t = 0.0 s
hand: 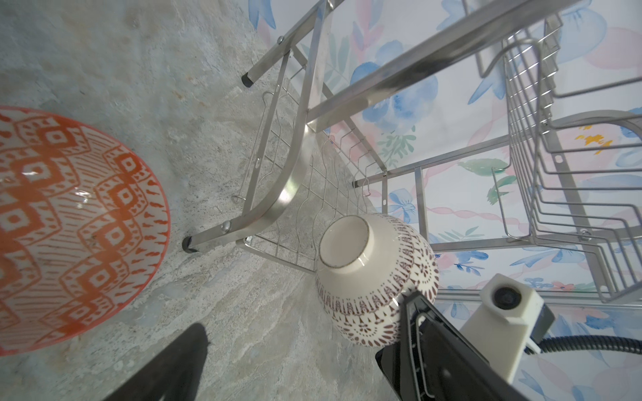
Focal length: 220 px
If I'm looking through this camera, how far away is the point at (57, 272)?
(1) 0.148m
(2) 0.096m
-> (1) 0.148m
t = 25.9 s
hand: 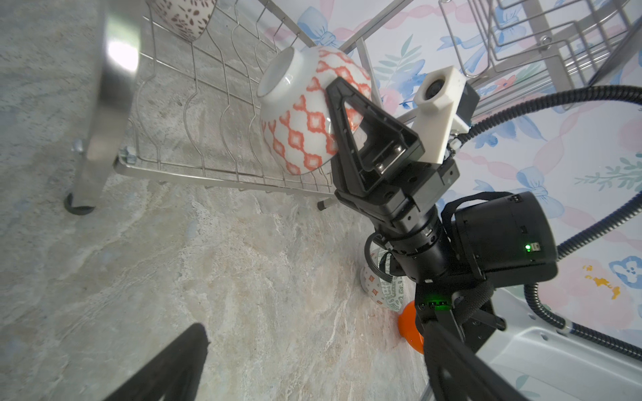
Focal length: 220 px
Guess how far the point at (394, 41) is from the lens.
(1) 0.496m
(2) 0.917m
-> (1) 0.496m
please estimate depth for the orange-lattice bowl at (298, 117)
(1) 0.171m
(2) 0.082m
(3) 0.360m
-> (1) 0.171m
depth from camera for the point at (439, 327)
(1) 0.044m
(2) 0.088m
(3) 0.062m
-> (2) 0.088m
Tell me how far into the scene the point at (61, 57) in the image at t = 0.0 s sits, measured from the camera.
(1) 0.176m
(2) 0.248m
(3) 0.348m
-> (1) 0.176m
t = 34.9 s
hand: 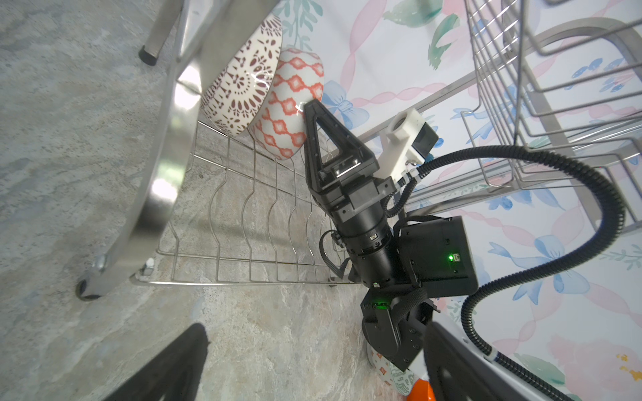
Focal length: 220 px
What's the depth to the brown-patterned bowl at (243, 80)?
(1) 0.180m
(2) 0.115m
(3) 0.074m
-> (1) 0.180m
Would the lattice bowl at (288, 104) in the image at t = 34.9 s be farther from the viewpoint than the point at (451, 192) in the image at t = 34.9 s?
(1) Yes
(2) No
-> (2) No
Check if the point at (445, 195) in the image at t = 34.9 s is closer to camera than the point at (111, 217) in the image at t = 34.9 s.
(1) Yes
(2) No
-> (2) No
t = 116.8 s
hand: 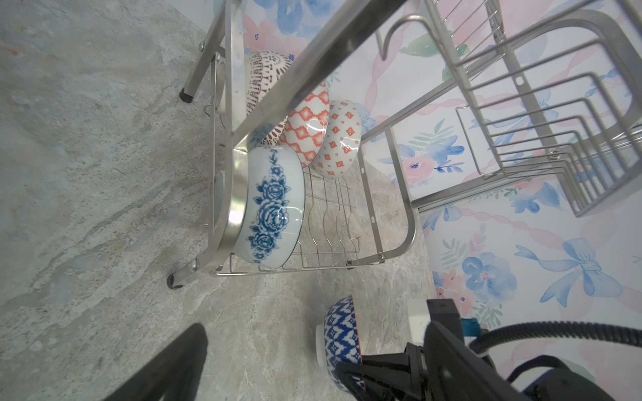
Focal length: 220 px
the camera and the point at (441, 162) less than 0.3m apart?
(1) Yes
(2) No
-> (2) No
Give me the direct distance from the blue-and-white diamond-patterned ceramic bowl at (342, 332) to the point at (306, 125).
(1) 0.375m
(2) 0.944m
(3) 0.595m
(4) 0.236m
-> (4) 0.236m
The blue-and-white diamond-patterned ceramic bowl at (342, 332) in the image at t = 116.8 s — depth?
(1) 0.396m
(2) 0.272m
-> (2) 0.272m
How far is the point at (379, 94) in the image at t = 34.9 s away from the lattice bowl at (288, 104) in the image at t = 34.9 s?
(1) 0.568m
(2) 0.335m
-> (2) 0.335m
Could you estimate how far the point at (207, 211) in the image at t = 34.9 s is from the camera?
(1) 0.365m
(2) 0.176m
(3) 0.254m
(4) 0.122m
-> (3) 0.254m
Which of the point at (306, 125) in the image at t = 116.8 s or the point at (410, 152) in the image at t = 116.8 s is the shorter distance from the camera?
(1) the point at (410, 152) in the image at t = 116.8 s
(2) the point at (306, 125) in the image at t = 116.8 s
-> (2) the point at (306, 125) in the image at t = 116.8 s
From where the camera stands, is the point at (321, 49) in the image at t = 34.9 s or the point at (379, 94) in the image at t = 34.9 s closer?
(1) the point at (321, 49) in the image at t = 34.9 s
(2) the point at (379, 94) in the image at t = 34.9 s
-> (1) the point at (321, 49) in the image at t = 34.9 s
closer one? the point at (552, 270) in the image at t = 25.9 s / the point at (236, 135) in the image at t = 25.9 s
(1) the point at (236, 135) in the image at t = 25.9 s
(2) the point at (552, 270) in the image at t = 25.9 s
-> (2) the point at (552, 270) in the image at t = 25.9 s
